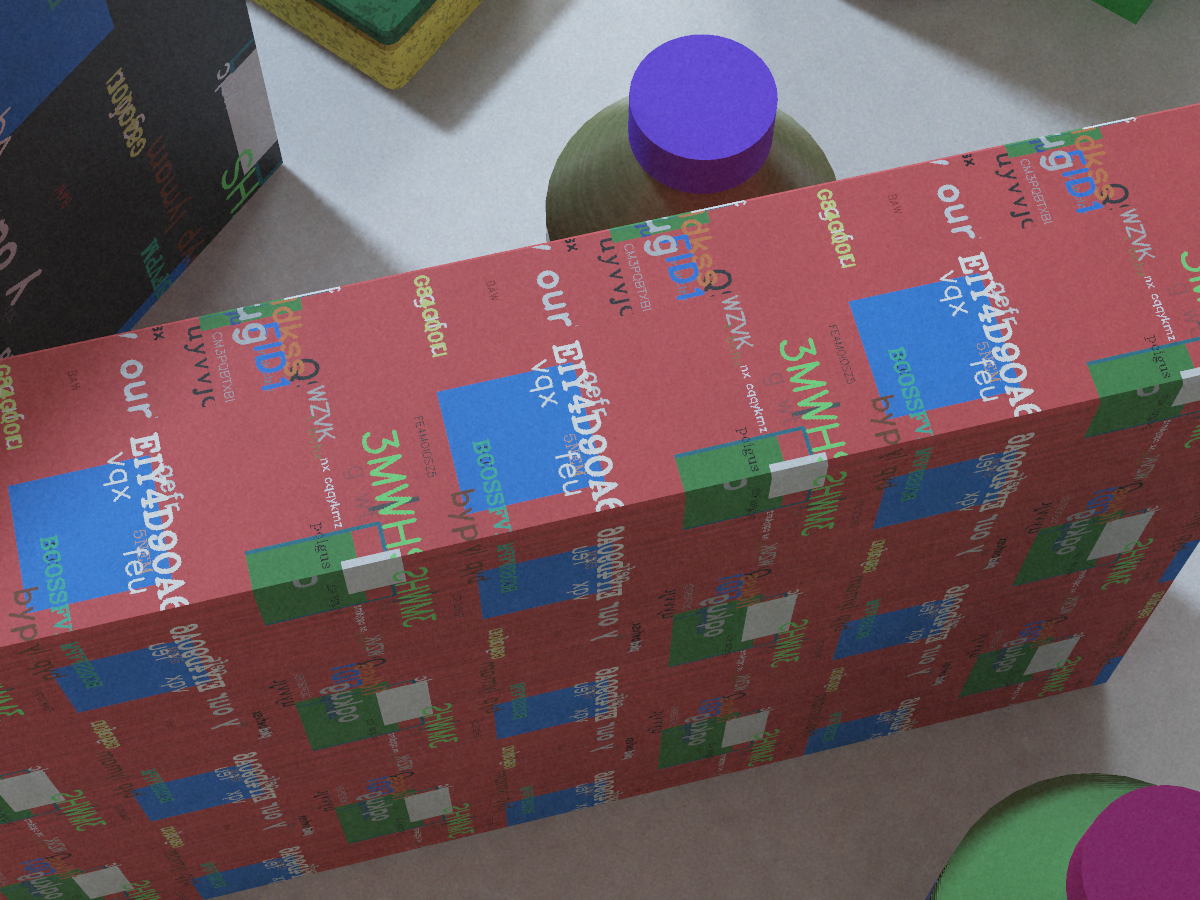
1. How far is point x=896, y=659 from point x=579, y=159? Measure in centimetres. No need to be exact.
13 centimeters.
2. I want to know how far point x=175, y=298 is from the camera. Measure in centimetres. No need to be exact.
60 centimeters.
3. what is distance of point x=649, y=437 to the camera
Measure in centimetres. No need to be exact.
38 centimeters.
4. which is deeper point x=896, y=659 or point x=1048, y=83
Point x=1048, y=83.
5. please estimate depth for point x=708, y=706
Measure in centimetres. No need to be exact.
49 centimeters.
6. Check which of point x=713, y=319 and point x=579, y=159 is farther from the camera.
Point x=579, y=159.
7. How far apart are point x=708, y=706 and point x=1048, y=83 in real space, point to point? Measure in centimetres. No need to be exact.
23 centimeters.
